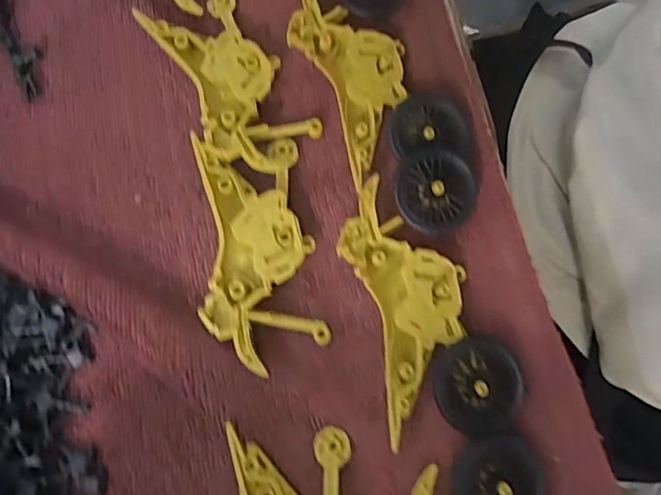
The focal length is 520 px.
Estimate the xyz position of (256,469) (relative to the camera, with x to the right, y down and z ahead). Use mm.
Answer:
(-29, 85, 219)

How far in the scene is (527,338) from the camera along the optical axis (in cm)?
23.1

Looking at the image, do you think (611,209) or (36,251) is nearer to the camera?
(36,251)

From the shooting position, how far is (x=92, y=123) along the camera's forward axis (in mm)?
251

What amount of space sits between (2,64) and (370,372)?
0.234 m

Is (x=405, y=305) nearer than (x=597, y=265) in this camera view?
Yes

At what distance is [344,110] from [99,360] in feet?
0.514

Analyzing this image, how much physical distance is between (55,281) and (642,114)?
0.313 m

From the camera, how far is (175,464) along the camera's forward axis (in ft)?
0.765

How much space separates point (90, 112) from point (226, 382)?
0.479ft

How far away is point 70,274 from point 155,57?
112 millimetres

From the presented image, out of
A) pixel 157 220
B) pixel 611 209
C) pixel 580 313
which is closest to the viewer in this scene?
pixel 157 220

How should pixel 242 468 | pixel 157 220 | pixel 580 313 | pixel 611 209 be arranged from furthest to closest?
pixel 580 313, pixel 611 209, pixel 157 220, pixel 242 468

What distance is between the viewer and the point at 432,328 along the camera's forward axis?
8.97 inches

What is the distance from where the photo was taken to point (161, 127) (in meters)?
0.250

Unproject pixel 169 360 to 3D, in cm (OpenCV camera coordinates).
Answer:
(-6.7, 4.5, 22.7)

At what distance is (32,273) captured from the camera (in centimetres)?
23.3

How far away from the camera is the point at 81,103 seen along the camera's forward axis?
25.2 centimetres

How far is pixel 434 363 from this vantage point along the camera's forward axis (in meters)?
0.226

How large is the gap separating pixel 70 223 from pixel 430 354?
17.5cm

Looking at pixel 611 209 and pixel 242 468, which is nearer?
pixel 242 468

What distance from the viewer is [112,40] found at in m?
0.256

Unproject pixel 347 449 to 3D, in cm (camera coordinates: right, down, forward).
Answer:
(0.7, 8.0, 22.6)
